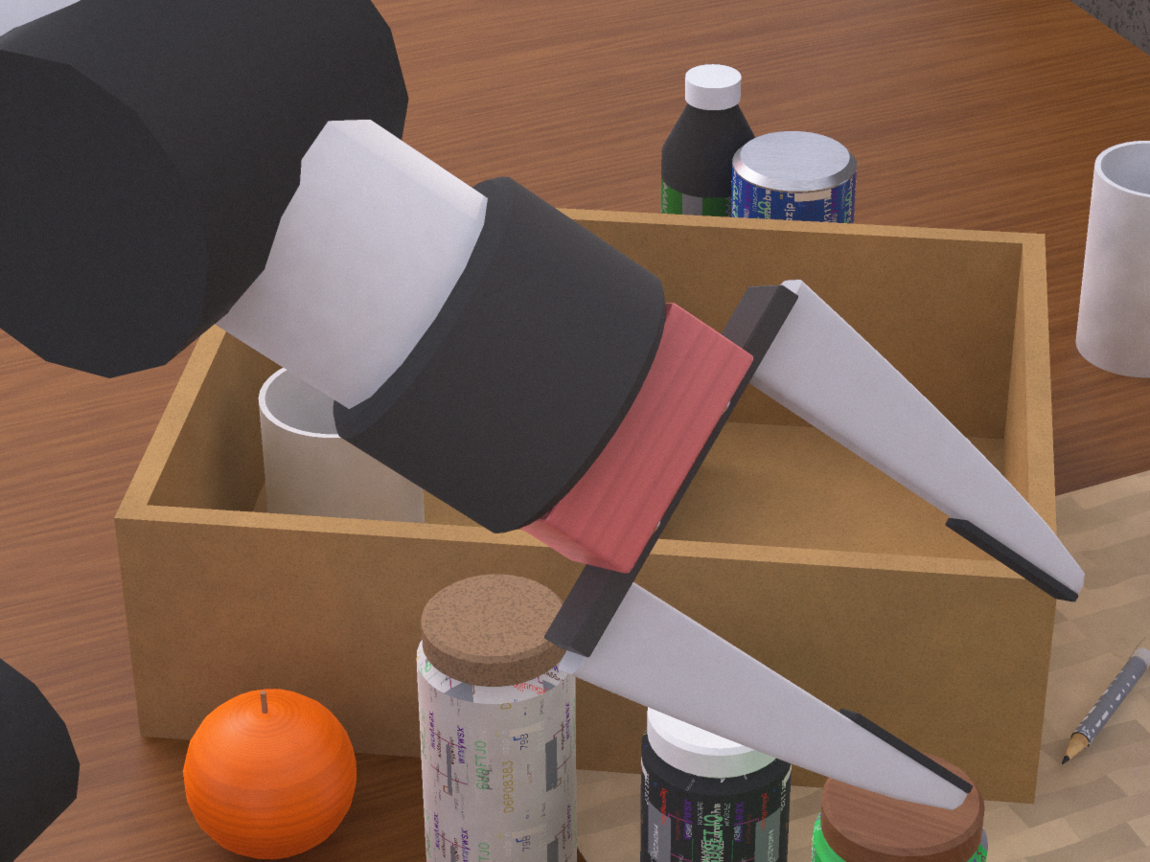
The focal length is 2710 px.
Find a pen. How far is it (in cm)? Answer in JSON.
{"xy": [1108, 703], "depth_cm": 122.8}
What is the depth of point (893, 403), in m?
0.688
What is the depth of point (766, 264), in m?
1.385
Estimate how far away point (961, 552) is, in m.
1.338
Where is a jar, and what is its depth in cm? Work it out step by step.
Position in the image: (495, 725)
Edge pixels: (420, 719), (575, 717)
Size in pixels = sqrt((575 - 420)^2 + (719 - 717)^2) = 155 px
Physical size: about 6.2 cm
Depth = focal length * physical size / size in pixels = 2710 * 6.2 / 155 = 108.4 cm
